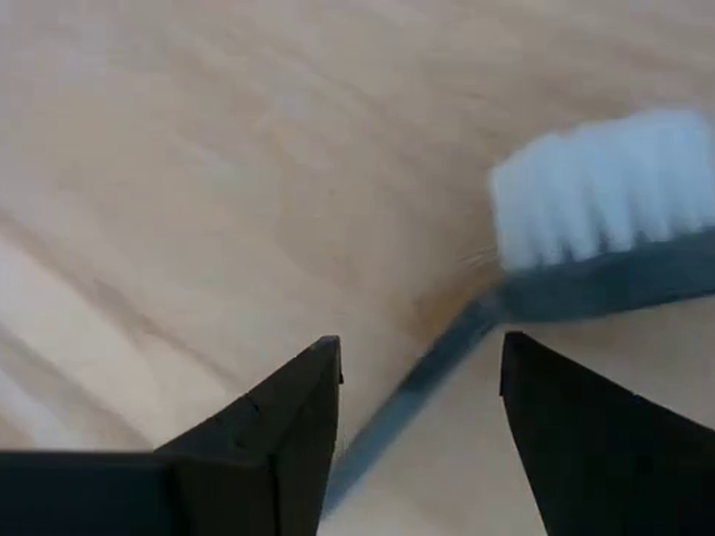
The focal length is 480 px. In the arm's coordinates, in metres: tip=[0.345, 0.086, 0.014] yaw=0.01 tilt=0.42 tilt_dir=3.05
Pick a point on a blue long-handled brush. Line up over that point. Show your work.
Blue long-handled brush: pixel (617, 240)
Where the gripper would land: (433, 330)
Gap right in the image ~ 0.035 m
Gap up in the image ~ 0.032 m
Image right, in the arm's axes = (cos(yaw), sin(yaw)) = (cos(0.01), sin(0.01)) = (1.000, 0.010)
Image up, in the arm's axes = (-sin(yaw), cos(yaw)) = (-0.010, 1.000)
Move = gap right * image right + gap up * image up = 0.035 * (1.000, 0.010) + 0.032 * (-0.010, 1.000) = (0.035, 0.032) m
Target = tip + move = (0.345, 0.086) + (0.035, 0.032) = (0.380, 0.118) m
Distance to move = sqrt(0.035**2 + 0.032**2) = 0.047 m
Lined up before the move (within 0.02 m)? 0.047 >= 0.02, so no
